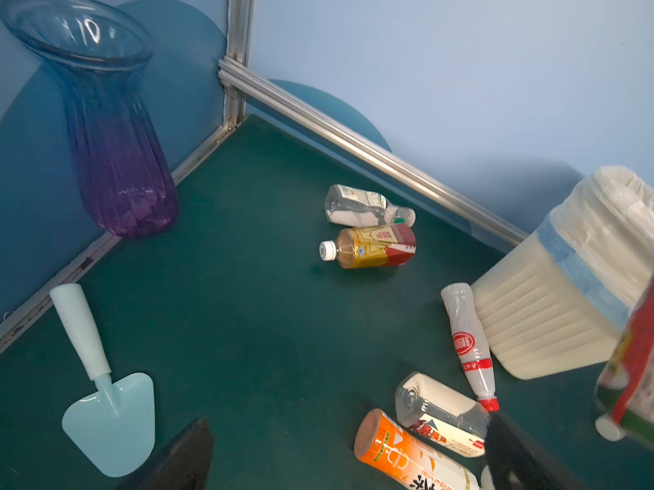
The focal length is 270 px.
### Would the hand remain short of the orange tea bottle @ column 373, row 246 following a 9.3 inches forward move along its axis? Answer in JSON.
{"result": true}

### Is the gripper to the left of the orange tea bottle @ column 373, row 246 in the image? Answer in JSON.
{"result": true}

